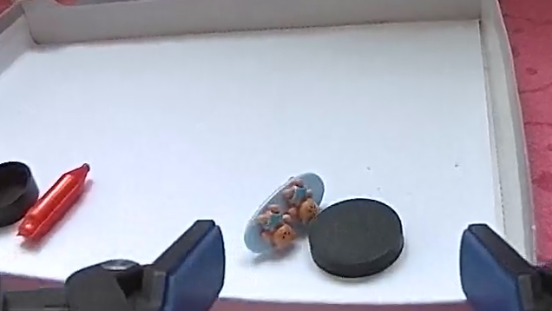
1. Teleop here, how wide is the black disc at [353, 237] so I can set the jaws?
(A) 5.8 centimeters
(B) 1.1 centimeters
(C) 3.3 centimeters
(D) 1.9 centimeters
(C) 3.3 centimeters
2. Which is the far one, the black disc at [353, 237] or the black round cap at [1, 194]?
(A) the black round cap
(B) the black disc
(A) the black round cap
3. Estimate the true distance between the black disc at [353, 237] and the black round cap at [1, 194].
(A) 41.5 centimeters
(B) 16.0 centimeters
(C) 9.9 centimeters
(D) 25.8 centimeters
(B) 16.0 centimeters
